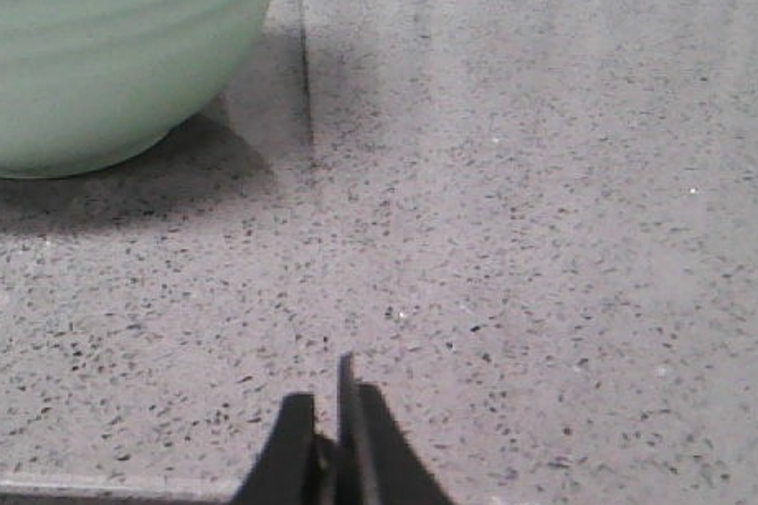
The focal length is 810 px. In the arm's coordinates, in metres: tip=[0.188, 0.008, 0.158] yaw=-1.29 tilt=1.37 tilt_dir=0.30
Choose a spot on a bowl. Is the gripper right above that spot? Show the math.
Bowl: at (14, 14)
Where the gripper would land: below the image
Gap right in the image ≈ -0.081 m
Gap up in the image ≈ 0.128 m
Image right, in the arm's axes = (cos(yaw), sin(yaw)) = (cos(-1.29), sin(-1.29)) = (0.277, -0.961)
Image up, in the arm's axes = (-sin(yaw), cos(yaw)) = (0.961, 0.277)
Move = gap right × image right + gap up × image up = -0.081 × (0.277, -0.961) + 0.128 × (0.961, 0.277) = (0.101, 0.113) m
Target = tip + move = (0.188, 0.008) + (0.101, 0.113) = (0.289, 0.121) m
Distance to move = √(0.101² + 0.113²) = 0.152 m
Lined up (within 0.02 m)? 0.152 ≥ 0.02, so no
